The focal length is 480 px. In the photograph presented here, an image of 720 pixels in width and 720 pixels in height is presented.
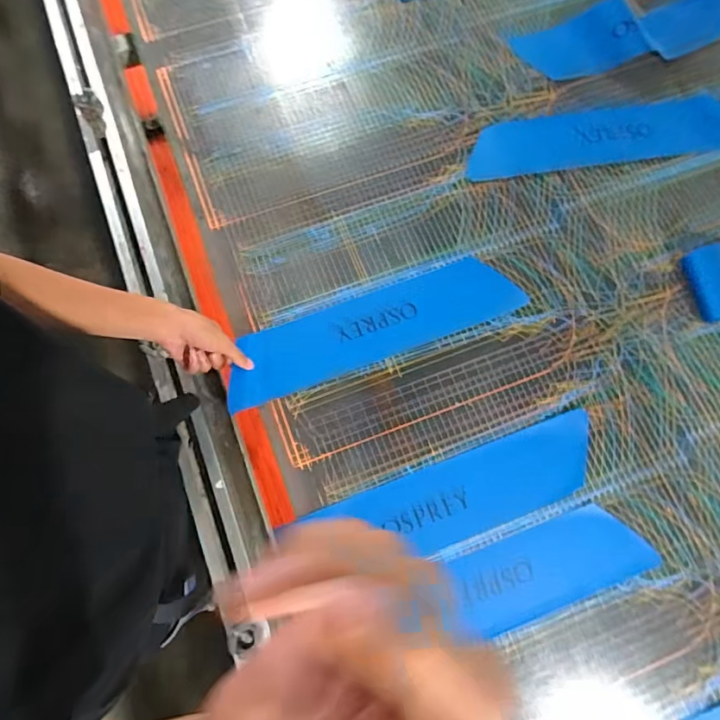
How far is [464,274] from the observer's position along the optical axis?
0.771 m

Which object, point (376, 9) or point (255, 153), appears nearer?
point (255, 153)

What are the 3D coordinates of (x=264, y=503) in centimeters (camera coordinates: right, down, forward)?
(-13.0, 19.6, 65.1)

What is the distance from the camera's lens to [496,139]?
2.775 ft

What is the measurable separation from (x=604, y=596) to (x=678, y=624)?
0.336 feet

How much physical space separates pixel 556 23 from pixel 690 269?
553 millimetres

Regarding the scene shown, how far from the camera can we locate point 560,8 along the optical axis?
0.951 m

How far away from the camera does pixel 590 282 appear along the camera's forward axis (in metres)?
0.779

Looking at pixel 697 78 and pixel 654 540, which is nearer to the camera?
pixel 654 540

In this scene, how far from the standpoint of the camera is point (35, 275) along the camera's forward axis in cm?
44.3

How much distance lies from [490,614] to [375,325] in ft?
1.397

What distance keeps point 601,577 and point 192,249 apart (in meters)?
0.952

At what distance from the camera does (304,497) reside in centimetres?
65.9

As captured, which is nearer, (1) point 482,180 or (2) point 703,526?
(2) point 703,526

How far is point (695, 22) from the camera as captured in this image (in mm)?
974

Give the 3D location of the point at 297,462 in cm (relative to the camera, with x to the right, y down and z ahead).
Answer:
(-8.8, 14.4, 67.2)

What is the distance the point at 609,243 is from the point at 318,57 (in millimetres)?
600

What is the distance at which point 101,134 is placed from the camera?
2.484 ft

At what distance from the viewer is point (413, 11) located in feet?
3.002

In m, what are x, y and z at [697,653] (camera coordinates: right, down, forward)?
(0.440, 0.383, 0.640)

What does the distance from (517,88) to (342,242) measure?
1.468 ft

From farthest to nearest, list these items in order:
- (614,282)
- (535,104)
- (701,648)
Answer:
(535,104)
(614,282)
(701,648)

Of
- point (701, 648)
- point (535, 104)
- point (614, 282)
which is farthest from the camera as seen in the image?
point (535, 104)
